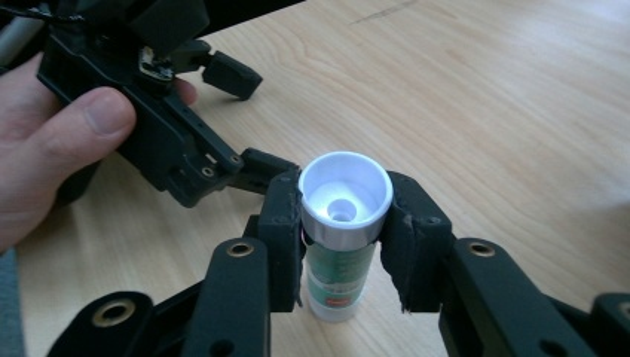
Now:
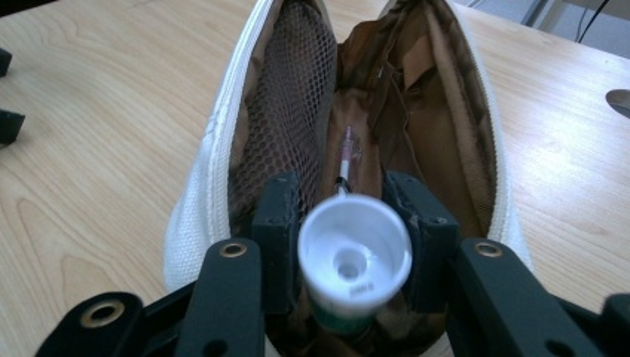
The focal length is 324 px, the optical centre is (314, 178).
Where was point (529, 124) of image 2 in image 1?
out of view
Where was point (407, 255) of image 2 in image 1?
moved
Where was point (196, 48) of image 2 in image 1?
[448, 86]
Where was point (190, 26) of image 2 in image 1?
[430, 53]
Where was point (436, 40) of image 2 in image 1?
out of view
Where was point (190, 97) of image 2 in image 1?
[466, 159]
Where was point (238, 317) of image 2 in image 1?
on the gripper
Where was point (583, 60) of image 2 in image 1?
out of view
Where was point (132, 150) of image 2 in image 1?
hidden
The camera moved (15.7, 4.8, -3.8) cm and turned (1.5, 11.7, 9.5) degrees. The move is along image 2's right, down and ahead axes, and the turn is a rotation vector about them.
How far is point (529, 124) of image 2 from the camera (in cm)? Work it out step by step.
In image 1: out of view, so can't triangulate
Depth ≈ 26.2 cm
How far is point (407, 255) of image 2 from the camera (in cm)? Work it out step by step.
In image 1: it moved, so can't triangulate
Depth ≈ 7.7 cm
